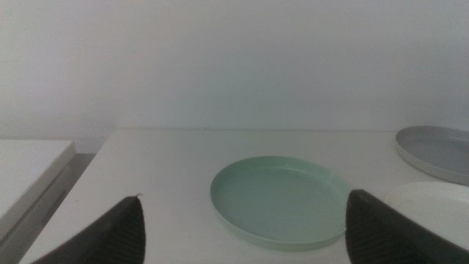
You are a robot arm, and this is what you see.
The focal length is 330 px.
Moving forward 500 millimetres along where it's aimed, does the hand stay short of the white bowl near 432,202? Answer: no
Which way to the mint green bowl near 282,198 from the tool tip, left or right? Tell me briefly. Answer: It's right for the mint green bowl near 282,198.
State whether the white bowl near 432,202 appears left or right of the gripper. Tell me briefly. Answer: Pretty sure it's right.
